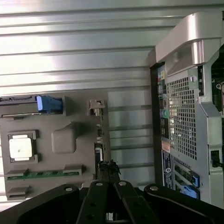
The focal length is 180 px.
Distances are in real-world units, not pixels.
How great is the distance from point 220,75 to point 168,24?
14.6 cm

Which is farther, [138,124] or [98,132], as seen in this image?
[138,124]

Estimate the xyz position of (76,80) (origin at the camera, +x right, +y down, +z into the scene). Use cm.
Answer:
(-7.2, -6.4, 36.9)

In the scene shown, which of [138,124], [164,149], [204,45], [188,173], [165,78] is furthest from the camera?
[138,124]

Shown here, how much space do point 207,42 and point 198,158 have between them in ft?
0.462

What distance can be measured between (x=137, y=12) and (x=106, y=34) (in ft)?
0.258

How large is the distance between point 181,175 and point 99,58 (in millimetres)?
261

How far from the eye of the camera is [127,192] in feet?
0.327

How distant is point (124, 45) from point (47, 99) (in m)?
0.223

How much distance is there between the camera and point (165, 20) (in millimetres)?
381

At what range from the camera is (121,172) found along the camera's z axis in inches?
14.95

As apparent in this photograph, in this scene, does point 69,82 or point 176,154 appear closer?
point 176,154

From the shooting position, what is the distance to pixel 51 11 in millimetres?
362

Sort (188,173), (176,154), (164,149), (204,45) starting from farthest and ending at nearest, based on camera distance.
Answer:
(164,149), (176,154), (188,173), (204,45)

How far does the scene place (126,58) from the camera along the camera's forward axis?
376 mm

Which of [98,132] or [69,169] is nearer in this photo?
[98,132]

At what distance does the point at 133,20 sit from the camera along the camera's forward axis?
375mm

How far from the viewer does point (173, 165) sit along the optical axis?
35.2 centimetres

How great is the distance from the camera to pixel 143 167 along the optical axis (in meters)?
0.384

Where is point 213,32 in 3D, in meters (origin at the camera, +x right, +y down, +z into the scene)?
(0.115, -0.090, 0.216)

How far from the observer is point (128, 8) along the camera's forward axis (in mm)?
373

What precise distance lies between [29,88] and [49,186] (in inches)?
7.91

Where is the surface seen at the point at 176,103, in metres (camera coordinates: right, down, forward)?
(0.101, -0.013, 0.296)
